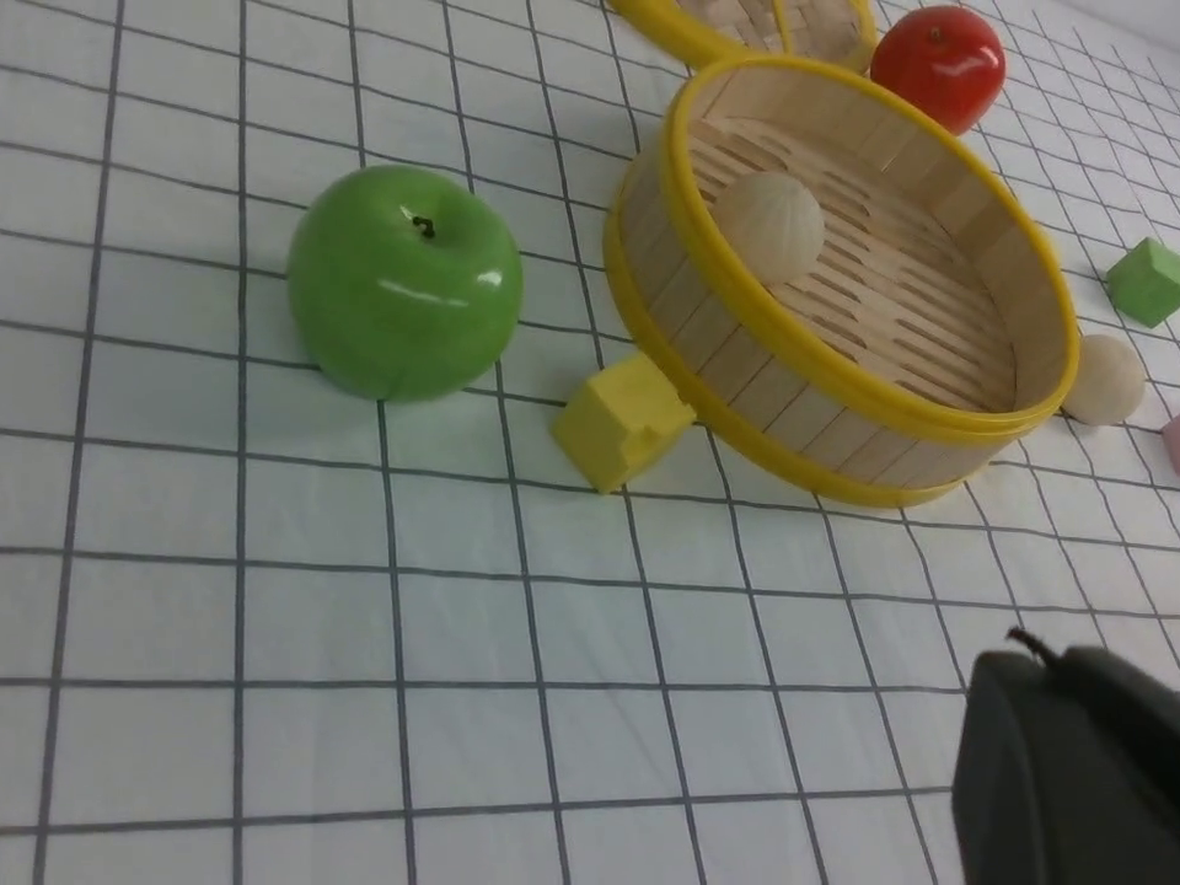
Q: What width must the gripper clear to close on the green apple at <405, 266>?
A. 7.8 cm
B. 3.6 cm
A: A.
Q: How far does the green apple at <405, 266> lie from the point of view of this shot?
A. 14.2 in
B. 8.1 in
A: A.
